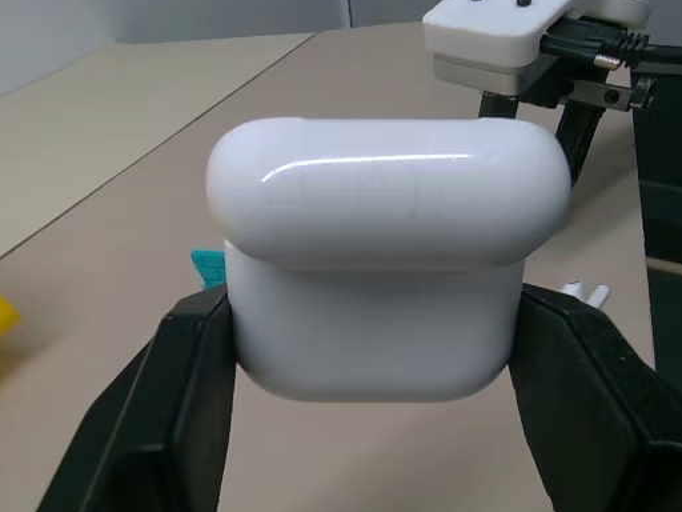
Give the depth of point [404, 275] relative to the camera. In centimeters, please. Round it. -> 8
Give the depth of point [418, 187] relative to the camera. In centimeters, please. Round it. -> 7
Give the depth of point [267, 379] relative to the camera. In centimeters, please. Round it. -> 9
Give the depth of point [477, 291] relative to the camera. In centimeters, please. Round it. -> 8
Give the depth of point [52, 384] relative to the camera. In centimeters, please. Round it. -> 23
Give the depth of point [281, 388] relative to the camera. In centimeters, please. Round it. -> 9
